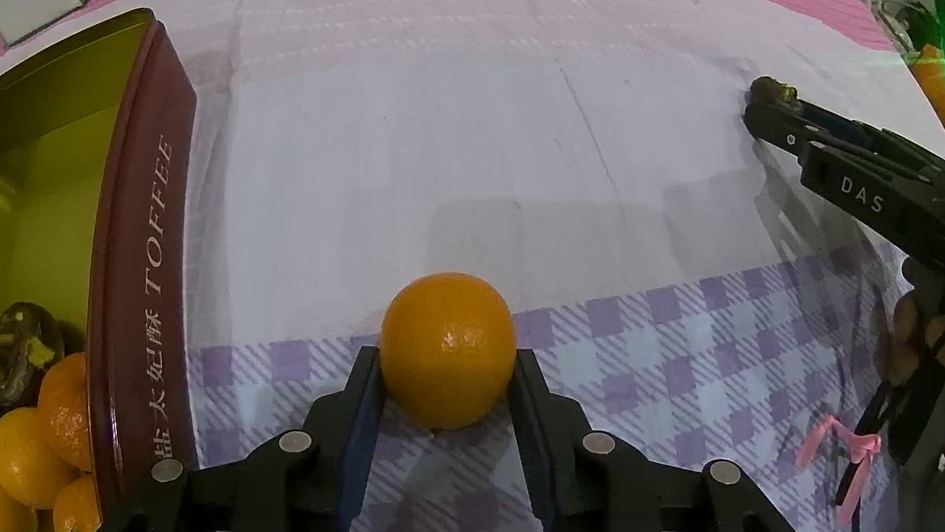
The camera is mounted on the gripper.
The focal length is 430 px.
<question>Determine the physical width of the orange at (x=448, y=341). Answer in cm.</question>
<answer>Approximately 3 cm</answer>
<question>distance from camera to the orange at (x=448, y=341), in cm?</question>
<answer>Approximately 10 cm</answer>
